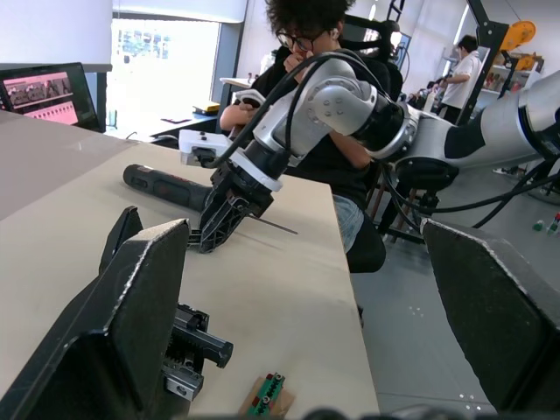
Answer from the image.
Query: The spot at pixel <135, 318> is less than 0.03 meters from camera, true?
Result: No.
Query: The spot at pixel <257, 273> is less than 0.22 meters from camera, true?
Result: No.
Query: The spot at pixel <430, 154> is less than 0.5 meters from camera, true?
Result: Yes.
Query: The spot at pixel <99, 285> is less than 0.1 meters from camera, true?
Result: Yes.
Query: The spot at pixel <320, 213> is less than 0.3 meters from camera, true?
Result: No.
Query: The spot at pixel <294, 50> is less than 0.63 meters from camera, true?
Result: No.
